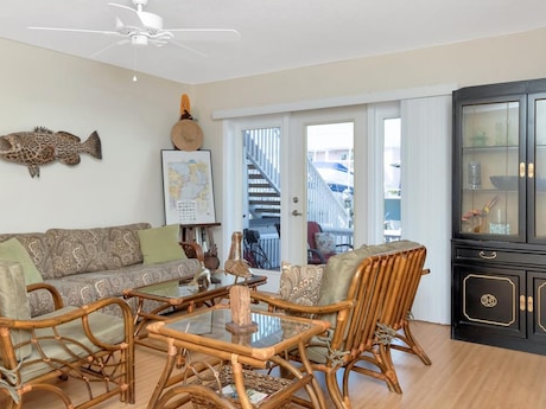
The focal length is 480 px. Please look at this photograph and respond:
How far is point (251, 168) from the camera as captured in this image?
5982 millimetres

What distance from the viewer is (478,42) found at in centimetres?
432

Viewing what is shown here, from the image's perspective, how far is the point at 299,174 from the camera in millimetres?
5525

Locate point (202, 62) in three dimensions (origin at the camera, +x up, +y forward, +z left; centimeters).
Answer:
(152, 502, 76)

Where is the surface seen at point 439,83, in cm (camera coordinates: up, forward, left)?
(112, 448, -153)

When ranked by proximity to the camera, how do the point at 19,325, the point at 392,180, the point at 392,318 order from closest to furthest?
the point at 19,325
the point at 392,318
the point at 392,180

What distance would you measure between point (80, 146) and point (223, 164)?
183 centimetres

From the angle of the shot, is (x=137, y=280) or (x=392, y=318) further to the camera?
(x=137, y=280)

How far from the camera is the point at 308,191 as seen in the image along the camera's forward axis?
5.50 meters

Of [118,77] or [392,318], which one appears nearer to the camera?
[392,318]

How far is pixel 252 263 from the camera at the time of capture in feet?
19.7

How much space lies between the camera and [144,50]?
14.9 ft

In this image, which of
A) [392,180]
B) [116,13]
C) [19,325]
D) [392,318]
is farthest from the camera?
[392,180]

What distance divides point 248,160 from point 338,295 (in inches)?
146

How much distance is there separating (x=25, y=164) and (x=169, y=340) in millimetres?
2923

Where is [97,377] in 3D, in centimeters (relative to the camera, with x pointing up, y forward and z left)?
(-98, 267, 99)

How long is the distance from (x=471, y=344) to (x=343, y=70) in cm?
286

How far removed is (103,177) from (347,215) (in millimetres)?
2648

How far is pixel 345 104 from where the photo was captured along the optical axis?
498cm

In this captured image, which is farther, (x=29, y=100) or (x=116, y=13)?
(x=29, y=100)

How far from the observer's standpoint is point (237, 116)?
18.8ft

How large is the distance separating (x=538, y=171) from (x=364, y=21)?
1764mm

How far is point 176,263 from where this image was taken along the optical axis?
4733 millimetres
